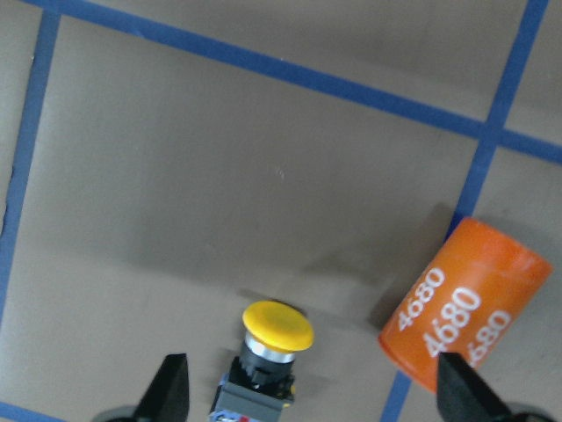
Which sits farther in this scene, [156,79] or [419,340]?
[156,79]

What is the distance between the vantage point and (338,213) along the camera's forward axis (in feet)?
0.730

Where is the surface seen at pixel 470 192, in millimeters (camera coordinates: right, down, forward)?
(100, -9, 219)

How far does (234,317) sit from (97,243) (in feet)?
0.288

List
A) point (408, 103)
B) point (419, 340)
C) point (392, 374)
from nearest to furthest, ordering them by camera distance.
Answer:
point (419, 340)
point (408, 103)
point (392, 374)

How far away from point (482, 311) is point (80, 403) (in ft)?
0.760

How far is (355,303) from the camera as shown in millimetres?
230

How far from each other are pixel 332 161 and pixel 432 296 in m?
0.085

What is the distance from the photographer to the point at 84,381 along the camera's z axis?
24.1 centimetres

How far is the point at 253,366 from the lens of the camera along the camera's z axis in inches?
8.05

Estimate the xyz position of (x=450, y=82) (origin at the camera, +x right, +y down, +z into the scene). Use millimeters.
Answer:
(86, -66, 210)

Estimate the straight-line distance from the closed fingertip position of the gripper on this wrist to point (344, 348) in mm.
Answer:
79

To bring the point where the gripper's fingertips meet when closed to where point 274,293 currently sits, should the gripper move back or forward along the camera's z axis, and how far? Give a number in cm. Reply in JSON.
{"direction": "forward", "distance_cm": 7.0}

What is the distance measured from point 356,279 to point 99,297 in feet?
0.484

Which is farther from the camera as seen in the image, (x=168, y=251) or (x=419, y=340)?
(x=168, y=251)

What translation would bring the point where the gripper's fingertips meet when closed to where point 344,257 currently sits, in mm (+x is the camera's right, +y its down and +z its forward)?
(21, -33, 66)

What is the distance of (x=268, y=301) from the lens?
0.756 feet

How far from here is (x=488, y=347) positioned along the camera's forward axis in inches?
7.40

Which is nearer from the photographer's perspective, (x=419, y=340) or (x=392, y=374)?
(x=419, y=340)

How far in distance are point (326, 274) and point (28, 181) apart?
0.569ft

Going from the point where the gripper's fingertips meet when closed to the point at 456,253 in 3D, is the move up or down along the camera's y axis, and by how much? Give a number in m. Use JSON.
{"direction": "up", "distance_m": 0.038}

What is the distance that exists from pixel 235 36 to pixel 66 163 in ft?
0.377

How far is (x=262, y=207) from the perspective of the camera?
0.732ft

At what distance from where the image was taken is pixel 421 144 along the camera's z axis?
0.707ft

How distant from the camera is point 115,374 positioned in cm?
24.0

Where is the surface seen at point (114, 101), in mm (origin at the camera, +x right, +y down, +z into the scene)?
(-91, -58, 217)

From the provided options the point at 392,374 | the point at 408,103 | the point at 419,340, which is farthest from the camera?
the point at 392,374
